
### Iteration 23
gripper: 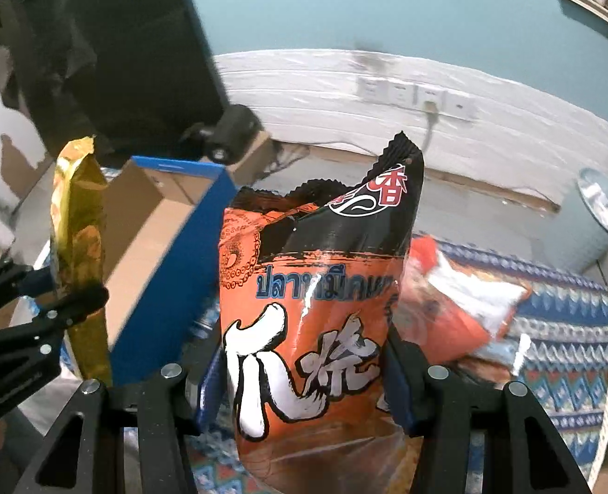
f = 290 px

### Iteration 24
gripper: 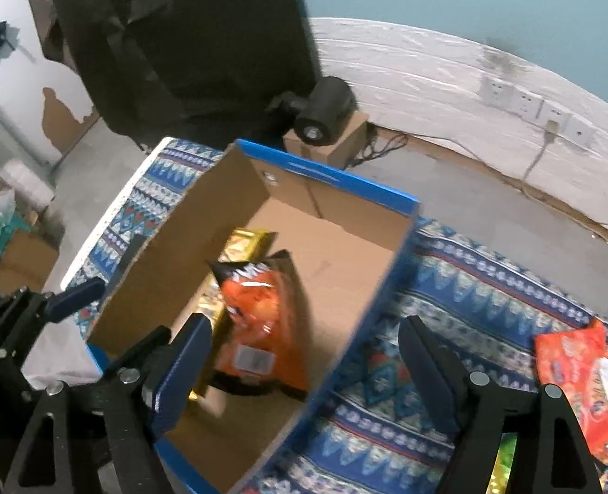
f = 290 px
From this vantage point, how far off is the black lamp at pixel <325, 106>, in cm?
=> roughly 74.6 centimeters
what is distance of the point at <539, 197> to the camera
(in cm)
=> roughly 66.6 centimeters
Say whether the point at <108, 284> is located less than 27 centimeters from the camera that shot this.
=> no
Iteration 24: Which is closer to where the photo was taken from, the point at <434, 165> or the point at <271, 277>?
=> the point at <271, 277>
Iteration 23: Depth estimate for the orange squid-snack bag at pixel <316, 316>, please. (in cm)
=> roughly 7.9 centimeters
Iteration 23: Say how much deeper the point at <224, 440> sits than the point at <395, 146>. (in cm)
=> roughly 15.6 centimeters
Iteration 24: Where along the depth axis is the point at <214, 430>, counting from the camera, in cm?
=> roughly 27.1 centimeters
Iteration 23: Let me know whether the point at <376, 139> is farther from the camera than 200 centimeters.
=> no
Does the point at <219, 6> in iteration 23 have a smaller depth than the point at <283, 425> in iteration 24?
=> no
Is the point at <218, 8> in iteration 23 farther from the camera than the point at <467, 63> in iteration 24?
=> yes
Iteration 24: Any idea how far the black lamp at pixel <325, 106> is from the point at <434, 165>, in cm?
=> roughly 38.4 centimeters
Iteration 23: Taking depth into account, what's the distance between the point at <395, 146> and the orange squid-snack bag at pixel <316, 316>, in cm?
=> roughly 7.2 centimeters
